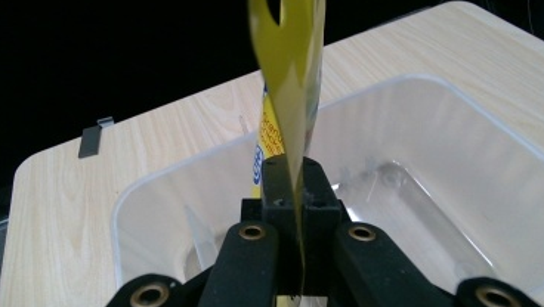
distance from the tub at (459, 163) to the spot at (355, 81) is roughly 6.5 inches
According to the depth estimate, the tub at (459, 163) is 9.3 inches from the camera.
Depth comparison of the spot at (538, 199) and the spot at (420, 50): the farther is the spot at (420, 50).
